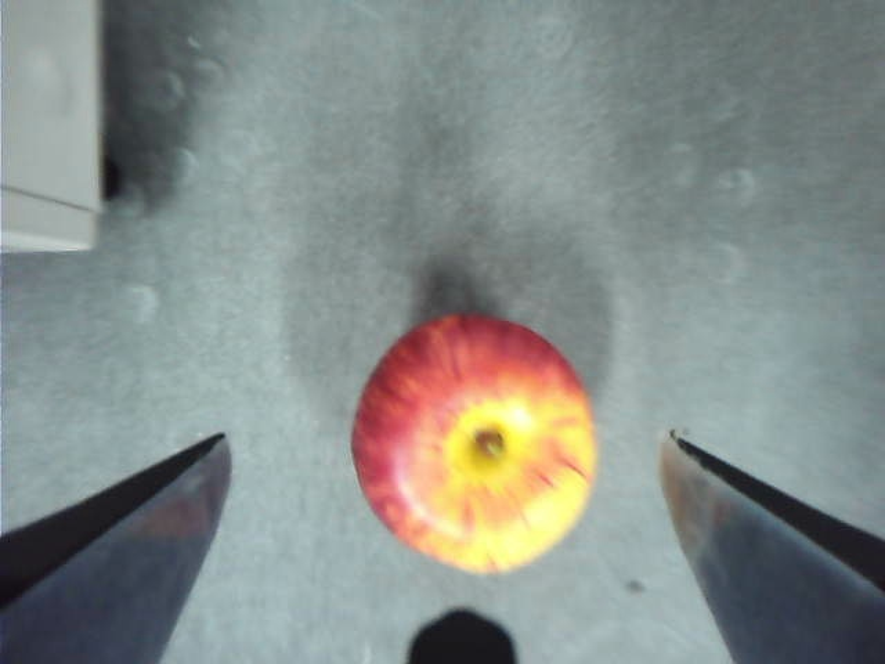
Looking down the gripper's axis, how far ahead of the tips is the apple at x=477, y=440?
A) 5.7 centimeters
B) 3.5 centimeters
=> B
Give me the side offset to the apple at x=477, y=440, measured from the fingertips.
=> Right 0.7 centimeters.
